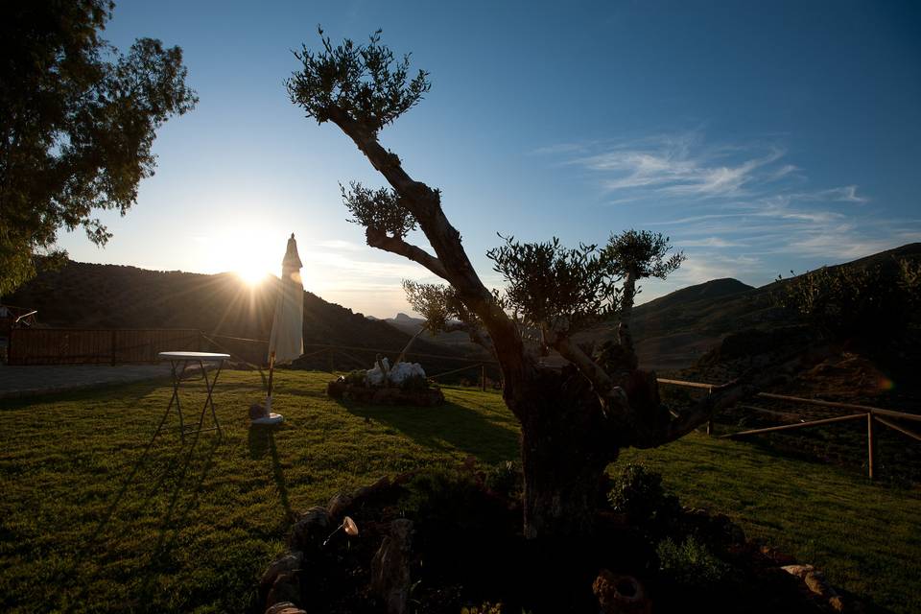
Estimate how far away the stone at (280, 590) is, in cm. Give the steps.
Edge pixels: (297, 571), (266, 608)
Real size ~ 33.8 cm
Size in the image = sqrt((297 - 266)**2 + (608 - 571)**2) = 48 px
Focal length ~ 430 px
Depth = focal length * real size / size in the image = 430 * 33.8 / 48 = 302.8 cm
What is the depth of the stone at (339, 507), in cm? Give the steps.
Edge pixels: (339, 493), (339, 517)
Real size ~ 25.6 cm
Size in the image = 517 - 493 = 24 px
Depth = focal length * real size / size in the image = 430 * 25.6 / 24 = 458.7 cm
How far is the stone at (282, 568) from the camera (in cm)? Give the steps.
Edge pixels: (260, 580), (304, 557)
Real size ~ 37.9 cm
Size in the image = sqrt((304 - 260)**2 + (580 - 557)**2) = 50 px
Depth = focal length * real size / size in the image = 430 * 37.9 / 50 = 325.9 cm
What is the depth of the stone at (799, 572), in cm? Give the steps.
Edge pixels: (781, 569), (814, 569)
Real size ~ 27.6 cm
Size in the image = 814 - 781 = 33 px
Depth = focal length * real size / size in the image = 430 * 27.6 / 33 = 359.6 cm
